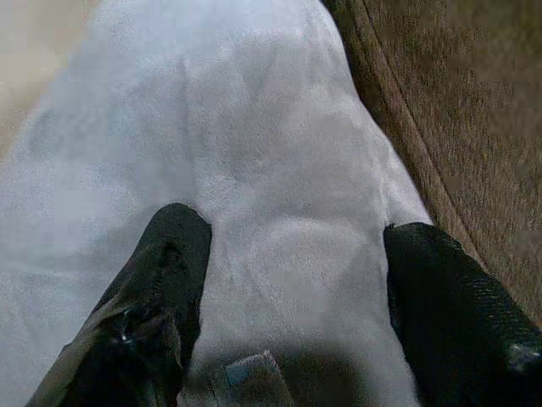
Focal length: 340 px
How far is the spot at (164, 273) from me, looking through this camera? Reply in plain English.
6.9 cm.
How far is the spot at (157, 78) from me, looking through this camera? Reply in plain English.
10.4 cm.
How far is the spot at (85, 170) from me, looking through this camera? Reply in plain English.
11.0 cm.
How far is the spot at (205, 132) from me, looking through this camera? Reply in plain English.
10.1 cm.
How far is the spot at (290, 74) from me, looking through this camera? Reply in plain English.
9.9 cm.
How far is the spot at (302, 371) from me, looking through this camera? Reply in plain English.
7.4 cm.
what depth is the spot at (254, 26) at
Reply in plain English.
10.3 cm from the camera.
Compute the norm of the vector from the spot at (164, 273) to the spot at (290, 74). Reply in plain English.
About 6.5 cm apart.
